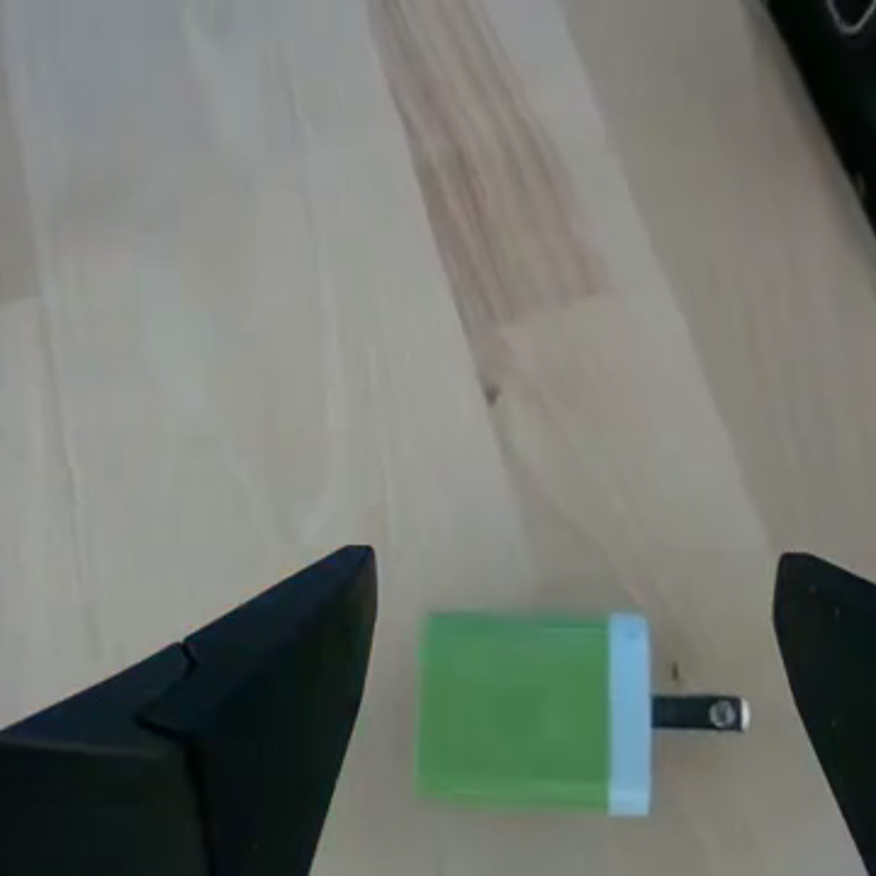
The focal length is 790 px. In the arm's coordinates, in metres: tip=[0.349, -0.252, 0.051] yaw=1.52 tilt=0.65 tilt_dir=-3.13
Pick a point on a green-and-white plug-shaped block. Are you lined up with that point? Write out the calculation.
Green-and-white plug-shaped block: pixel (531, 709)
Where the gripper would land, going straight down: (563, 611)
Gap right in the picture ≈ -0.006 m
Gap up in the picture ≈ -0.017 m
Picture right, in the arm's axes = (cos(yaw), sin(yaw)) = (cos(1.52), sin(1.52)) = (0.051, 0.999)
Picture up, in the arm's axes = (-sin(yaw), cos(yaw)) = (-0.999, 0.051)
Move = gap right * picture right + gap up * picture up = -0.006 * (0.051, 0.999) + (-0.017) * (-0.999, 0.051) = (0.017, -0.007) m
Target = tip + move = (0.349, -0.252) + (0.017, -0.007) = (0.366, -0.259) m
Distance to move = sqrt(0.017^2 + (-0.007)^2) = 0.018 m
Lined up (within 0.02 m)? 0.018 < 0.02, so yes
